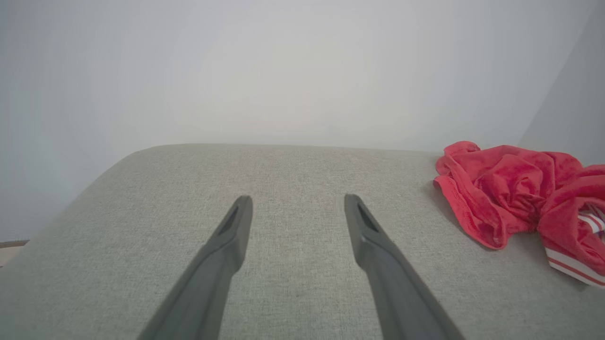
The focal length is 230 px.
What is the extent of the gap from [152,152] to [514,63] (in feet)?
2.77

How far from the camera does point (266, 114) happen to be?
57.7cm

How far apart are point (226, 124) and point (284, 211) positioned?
1.235ft

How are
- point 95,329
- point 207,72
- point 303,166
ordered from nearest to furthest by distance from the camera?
point 95,329 < point 303,166 < point 207,72

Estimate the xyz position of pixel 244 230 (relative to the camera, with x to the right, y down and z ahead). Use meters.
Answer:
(-0.022, 0.026, 0.089)

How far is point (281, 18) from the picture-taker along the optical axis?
45.6 cm

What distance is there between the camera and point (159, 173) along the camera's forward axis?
14.28 inches

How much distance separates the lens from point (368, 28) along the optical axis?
0.48 metres

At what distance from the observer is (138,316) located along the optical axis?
188 mm

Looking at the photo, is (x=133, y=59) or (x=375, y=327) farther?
(x=133, y=59)

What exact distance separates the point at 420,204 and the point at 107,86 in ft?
2.22

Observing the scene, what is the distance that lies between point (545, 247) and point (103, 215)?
0.52m

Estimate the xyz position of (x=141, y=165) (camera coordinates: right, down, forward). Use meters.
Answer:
(-0.266, 0.003, 0.381)

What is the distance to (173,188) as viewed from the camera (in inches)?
12.89

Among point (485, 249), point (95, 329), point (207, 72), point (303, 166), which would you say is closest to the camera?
point (95, 329)

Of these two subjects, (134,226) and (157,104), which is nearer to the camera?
(134,226)

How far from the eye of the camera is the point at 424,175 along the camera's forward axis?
0.36 m

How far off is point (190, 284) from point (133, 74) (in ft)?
2.00

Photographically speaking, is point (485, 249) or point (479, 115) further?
point (479, 115)

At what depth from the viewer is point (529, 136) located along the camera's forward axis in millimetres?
677

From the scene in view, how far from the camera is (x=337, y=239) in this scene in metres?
0.25

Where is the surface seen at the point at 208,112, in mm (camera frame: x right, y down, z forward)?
(-226, -126, 566)

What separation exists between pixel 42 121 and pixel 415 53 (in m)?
0.90
